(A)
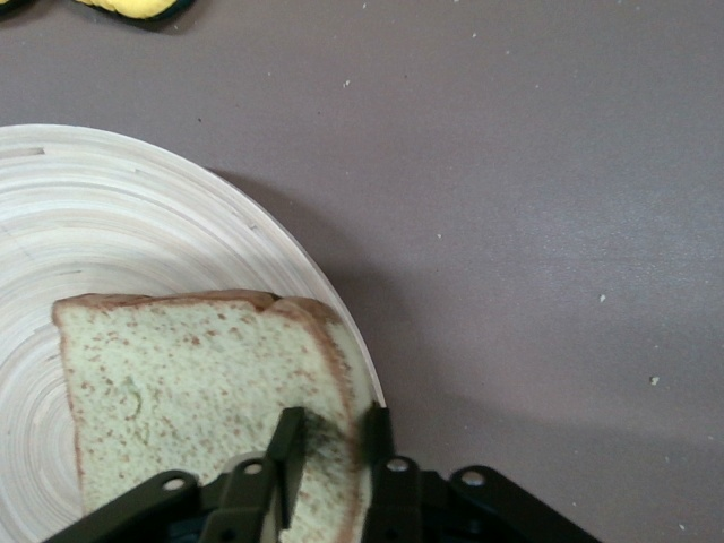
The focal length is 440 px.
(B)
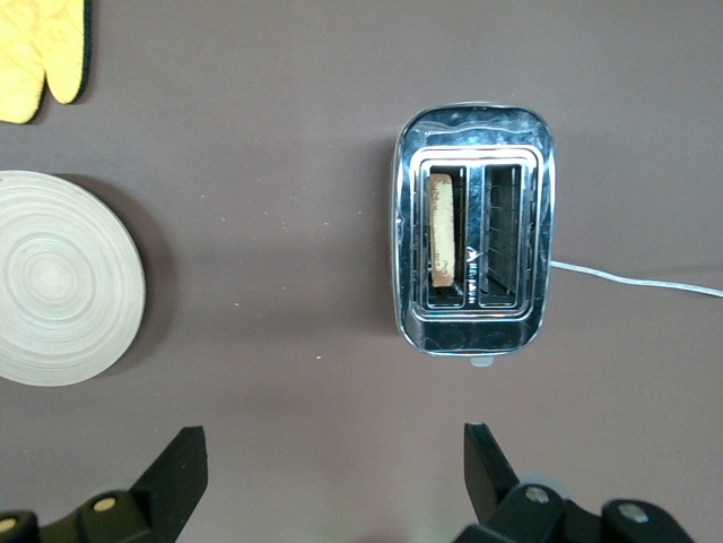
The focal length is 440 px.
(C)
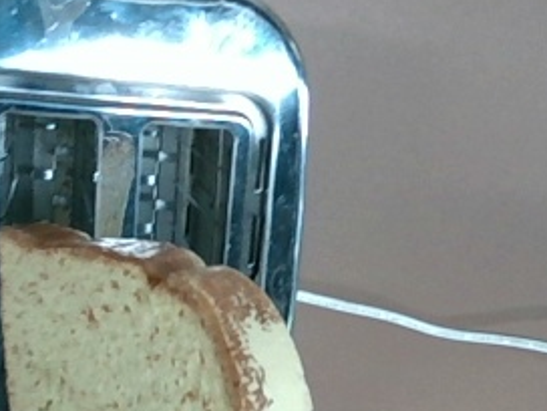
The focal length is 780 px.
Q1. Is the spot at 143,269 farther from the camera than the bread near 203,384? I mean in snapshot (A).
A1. Yes

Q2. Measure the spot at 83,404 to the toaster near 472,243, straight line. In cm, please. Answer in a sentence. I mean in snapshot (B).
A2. Between the spot at 83,404 and the toaster near 472,243, the distance is 63.9 centimetres.

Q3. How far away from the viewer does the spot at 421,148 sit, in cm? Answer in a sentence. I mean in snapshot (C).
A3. The image puts the spot at 421,148 at a depth of 52.8 centimetres.

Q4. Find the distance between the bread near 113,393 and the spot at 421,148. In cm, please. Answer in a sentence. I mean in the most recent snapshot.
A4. The bread near 113,393 and the spot at 421,148 are 37.8 centimetres apart.

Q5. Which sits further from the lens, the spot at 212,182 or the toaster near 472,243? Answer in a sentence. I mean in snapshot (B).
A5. When the toaster near 472,243 and the spot at 212,182 are compared by camera distance, the farther is the spot at 212,182.

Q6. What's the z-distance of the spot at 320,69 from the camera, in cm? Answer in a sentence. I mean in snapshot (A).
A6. The z-distance from the camera to the spot at 320,69 is 21.2 centimetres.

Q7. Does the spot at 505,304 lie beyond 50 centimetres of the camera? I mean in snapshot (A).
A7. No

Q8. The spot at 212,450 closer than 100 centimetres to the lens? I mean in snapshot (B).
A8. Yes

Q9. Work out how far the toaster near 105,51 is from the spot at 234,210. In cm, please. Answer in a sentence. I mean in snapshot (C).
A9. Measured point to point, the toaster near 105,51 and the spot at 234,210 are 8.0 centimetres apart.

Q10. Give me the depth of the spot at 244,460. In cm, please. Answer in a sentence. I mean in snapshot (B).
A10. Seen from the camera, the spot at 244,460 lies at a depth of 67.8 centimetres.

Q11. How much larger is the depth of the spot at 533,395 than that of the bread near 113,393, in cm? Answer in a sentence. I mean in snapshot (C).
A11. With the bread near 113,393 set to zero depth, the spot at 533,395 sits at 40.7 centimetres.

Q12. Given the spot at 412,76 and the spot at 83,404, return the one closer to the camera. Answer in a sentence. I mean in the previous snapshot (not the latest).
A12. Of the spot at 412,76 and the spot at 83,404, nearest the camera position is the spot at 412,76.

